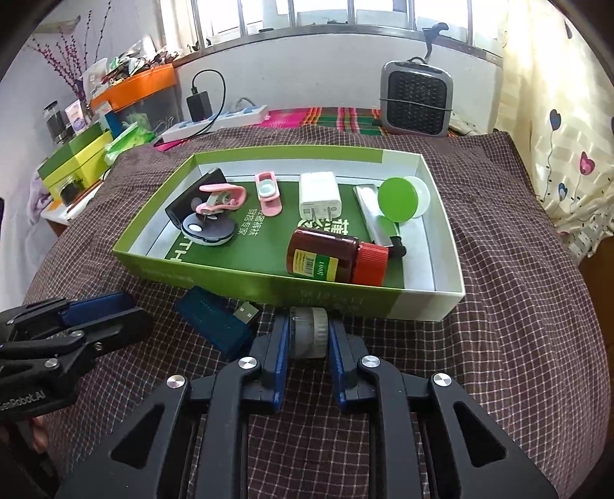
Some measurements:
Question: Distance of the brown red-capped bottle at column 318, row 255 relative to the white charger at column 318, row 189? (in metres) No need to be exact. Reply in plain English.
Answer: 0.07 meters

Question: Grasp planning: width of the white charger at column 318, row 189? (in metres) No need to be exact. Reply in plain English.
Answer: 0.03 meters wide.

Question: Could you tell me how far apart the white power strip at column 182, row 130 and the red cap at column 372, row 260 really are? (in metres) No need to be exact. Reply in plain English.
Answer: They're about 0.51 meters apart.

